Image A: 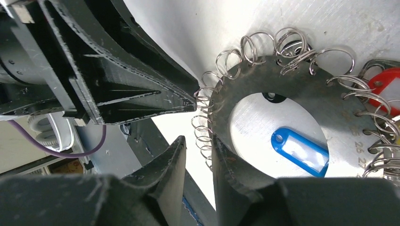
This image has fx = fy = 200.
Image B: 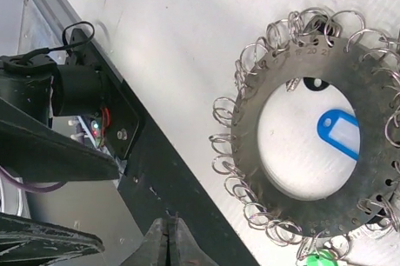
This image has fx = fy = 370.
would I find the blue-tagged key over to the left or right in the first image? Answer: right
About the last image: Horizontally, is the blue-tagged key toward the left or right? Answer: right
